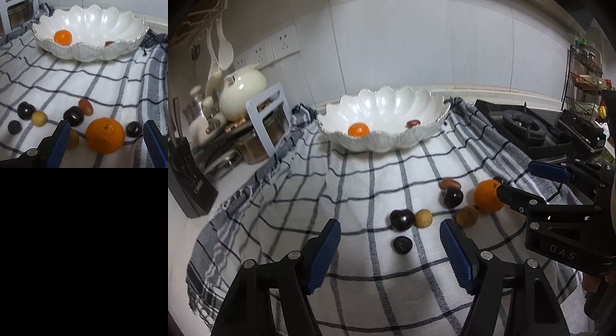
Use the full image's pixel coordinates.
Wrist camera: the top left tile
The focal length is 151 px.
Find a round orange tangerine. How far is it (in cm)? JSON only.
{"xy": [105, 135], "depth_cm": 16.0}
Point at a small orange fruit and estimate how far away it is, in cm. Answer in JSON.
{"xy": [62, 37], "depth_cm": 34.2}
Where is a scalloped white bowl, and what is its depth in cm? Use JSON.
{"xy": [90, 21], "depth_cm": 44.7}
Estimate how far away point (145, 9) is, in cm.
43.3
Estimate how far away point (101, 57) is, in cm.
28.3
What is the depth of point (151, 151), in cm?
9.2
